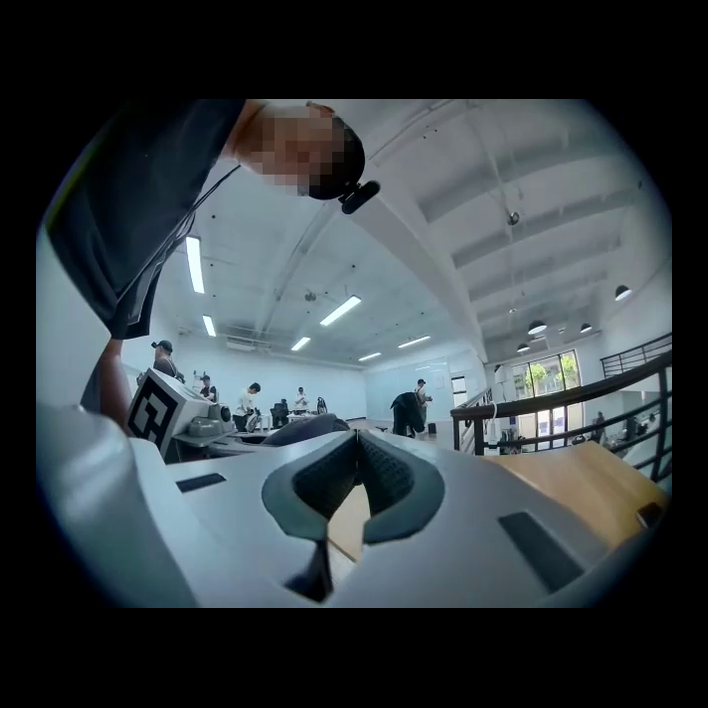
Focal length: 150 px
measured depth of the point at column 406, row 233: 79 centimetres
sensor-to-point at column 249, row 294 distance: 258 centimetres
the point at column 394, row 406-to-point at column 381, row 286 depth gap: 108 centimetres
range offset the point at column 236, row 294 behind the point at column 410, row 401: 43 centimetres
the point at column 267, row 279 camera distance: 233 centimetres
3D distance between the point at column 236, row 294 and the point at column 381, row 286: 313 centimetres
